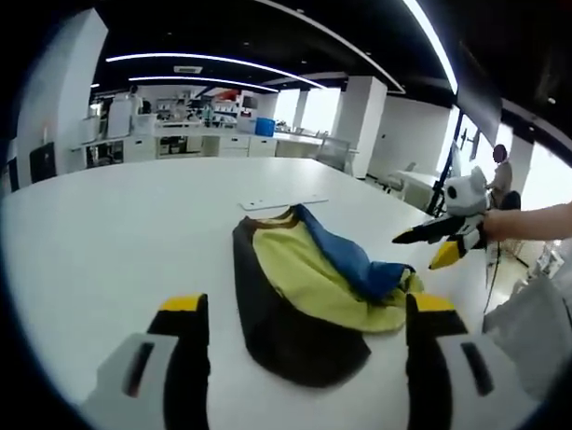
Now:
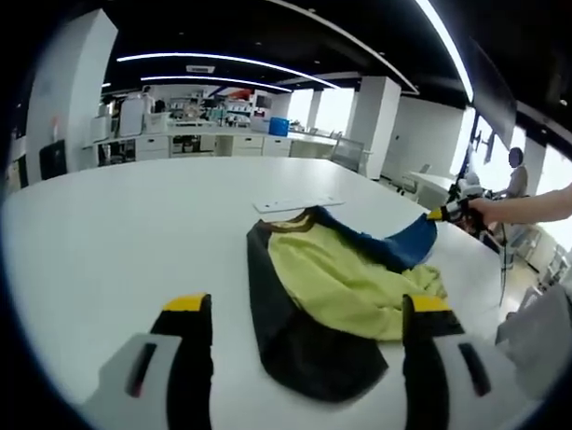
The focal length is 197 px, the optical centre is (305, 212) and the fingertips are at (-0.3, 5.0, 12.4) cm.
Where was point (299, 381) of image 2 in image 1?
[286, 369]
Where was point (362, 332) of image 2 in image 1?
[345, 322]
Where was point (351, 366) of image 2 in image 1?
[335, 353]
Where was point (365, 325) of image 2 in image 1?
[348, 315]
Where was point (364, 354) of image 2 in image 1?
[347, 342]
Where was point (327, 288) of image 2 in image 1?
[309, 281]
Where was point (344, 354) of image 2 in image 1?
[327, 343]
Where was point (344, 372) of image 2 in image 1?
[328, 359]
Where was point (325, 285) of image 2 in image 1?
[307, 278]
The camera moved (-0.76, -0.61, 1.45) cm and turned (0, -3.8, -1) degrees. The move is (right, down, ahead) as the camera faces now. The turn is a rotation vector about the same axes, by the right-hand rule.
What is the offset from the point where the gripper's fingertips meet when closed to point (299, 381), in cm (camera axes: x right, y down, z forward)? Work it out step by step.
Match in image 1: (286, 369)
Lens distortion: too large to triangulate
Depth ≈ 14.0 cm
Right of the camera ≈ -0.6 cm
Down from the camera ≈ 16.6 cm
Offset = (right, down, depth) - fingertips = (-0.6, 16.6, 14.0) - (-0.3, 5.0, 12.4) = (-0.3, 11.6, 1.6) cm
Would closing now pinch that exact spot? no
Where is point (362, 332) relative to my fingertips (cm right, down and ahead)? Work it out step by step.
Match in image 1: (345, 322)
Lens distortion: too large to triangulate
Depth ≈ 20.0 cm
Right of the camera ≈ 7.0 cm
Down from the camera ≈ 14.6 cm
Offset = (right, down, depth) - fingertips = (7.0, 14.6, 20.0) - (-0.3, 5.0, 12.4) = (7.3, 9.6, 7.6) cm
Would closing now pinch that exact spot? no
